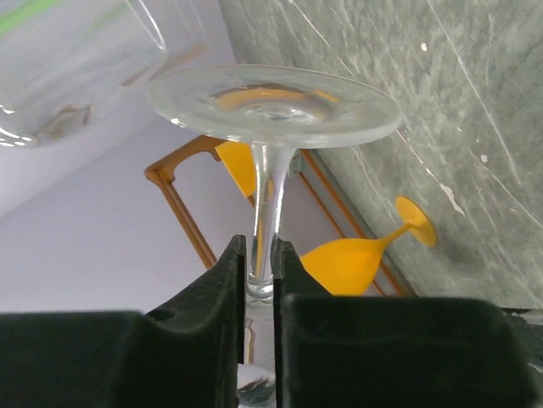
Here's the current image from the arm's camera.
Say how far the surface at (309, 350) is from the surface at (419, 124).
[A] 9.8 cm
[B] 18.0 cm
[C] 33.1 cm
[D] 60.7 cm
Answer: [C]
Say whether the surface at (410, 149) sits closer to the lens than the surface at (9, 337) does.
[A] No
[B] Yes
Answer: [A]
At what distance from the camera does the surface at (256, 18) appear?
[A] 58.0 cm
[B] 102.3 cm
Answer: [A]
Is the surface at (309, 350) nearer to the point the photo was taken from than the surface at (512, 277)?
[A] Yes
[B] No
Answer: [A]
I'd like to know the distance between the surface at (9, 337) and the surface at (512, 277).
[A] 39.0 cm
[B] 11.8 cm
[C] 21.4 cm
[D] 71.1 cm
Answer: [A]
How far would I have to move to get from the surface at (256, 18) to the surface at (469, 246) in a straight line?
[A] 45.7 cm
[B] 5.4 cm
[C] 22.5 cm
[D] 11.1 cm
Answer: [A]
At what distance from the camera does the surface at (469, 246) appear?
[A] 22.7 cm
[B] 37.1 cm
Answer: [B]
From this vantage point, how far off is the surface at (419, 124)?
[A] 33.1 cm
[B] 66.4 cm
Answer: [A]
